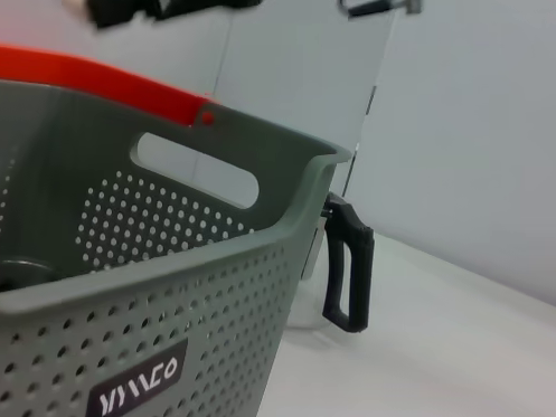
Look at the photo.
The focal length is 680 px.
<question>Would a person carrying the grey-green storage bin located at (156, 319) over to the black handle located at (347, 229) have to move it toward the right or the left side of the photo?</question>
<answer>Right</answer>
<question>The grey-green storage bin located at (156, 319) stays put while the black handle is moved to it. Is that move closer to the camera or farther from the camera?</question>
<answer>Closer</answer>
